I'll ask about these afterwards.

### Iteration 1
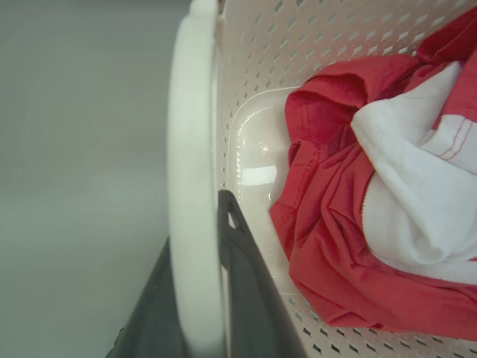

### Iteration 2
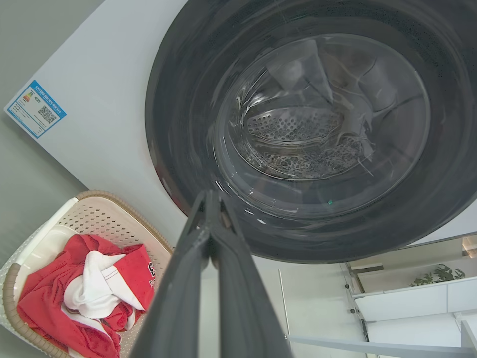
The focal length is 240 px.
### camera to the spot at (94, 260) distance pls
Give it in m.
approx. 0.415 m

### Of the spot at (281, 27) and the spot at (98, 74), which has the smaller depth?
the spot at (281, 27)

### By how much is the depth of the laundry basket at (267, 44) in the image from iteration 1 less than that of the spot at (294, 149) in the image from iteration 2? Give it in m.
0.246 m

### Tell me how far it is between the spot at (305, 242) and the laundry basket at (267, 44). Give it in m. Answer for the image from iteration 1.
approx. 0.141 m

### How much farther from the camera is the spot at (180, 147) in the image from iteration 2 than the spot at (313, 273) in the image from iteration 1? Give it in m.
0.182 m

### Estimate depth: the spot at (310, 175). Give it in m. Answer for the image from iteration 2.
approx. 0.450 m

